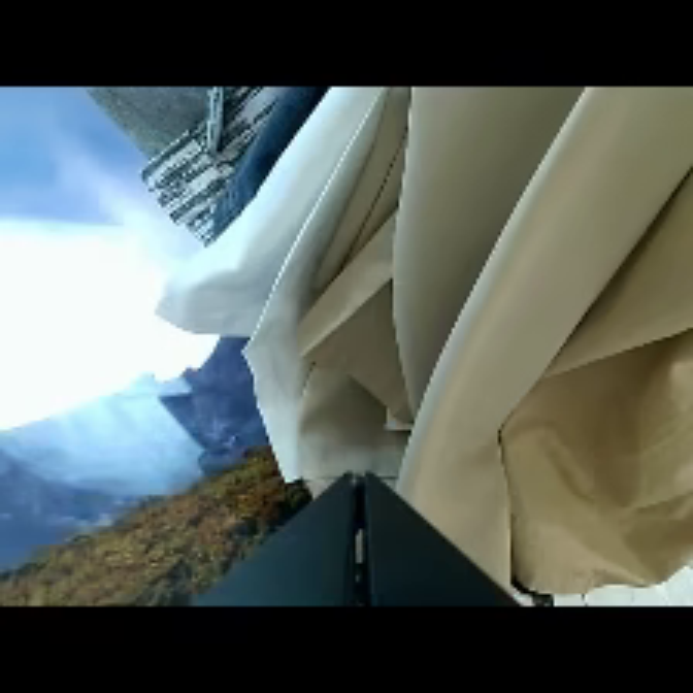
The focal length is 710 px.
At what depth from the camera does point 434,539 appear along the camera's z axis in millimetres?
126

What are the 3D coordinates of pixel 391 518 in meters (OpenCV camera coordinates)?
(0.017, 0.026, 0.136)

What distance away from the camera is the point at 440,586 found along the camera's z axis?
0.355 ft

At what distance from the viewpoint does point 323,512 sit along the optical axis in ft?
0.457

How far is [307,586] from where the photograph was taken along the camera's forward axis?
0.358 feet

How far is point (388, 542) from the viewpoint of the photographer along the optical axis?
0.126 meters

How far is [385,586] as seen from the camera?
0.110 metres

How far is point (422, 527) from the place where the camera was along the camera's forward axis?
0.131 meters

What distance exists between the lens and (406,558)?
11.9 cm

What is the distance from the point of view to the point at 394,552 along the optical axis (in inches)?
4.78
